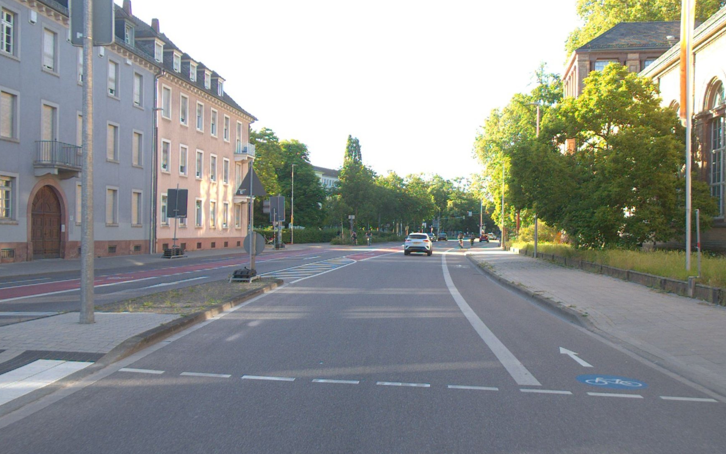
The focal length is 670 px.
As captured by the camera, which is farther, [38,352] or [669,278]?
[669,278]

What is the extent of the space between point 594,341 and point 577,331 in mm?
1162

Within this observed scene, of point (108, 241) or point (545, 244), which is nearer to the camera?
point (108, 241)

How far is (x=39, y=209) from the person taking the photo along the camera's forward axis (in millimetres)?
31599

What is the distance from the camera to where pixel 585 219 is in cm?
2731

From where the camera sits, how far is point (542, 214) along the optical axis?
3353 centimetres

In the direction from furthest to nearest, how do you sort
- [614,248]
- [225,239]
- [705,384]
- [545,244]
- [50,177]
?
[225,239], [545,244], [50,177], [614,248], [705,384]

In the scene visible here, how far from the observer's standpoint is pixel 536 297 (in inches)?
649

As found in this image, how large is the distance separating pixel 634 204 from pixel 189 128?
32786 mm

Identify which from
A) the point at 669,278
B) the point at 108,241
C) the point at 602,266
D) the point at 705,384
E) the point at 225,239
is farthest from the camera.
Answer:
the point at 225,239

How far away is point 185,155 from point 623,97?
3104 cm

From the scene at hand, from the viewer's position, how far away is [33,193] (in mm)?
31102

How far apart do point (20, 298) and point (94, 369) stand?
9.75 metres

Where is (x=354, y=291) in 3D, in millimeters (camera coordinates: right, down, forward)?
(-229, 1577, 17109)

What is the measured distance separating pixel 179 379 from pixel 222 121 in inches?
1961

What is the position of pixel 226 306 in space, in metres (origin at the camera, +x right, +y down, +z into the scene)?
(-2.43, 1.35, 12.00)

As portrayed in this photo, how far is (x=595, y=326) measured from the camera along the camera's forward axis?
38.5 feet

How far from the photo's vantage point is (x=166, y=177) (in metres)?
44.6

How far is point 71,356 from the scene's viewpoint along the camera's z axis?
7.47 meters

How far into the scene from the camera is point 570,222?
2884cm

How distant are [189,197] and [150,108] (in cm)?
790

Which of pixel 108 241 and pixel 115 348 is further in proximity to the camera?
pixel 108 241

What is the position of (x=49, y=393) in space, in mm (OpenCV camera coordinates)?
(-2822, 1427, 6113)
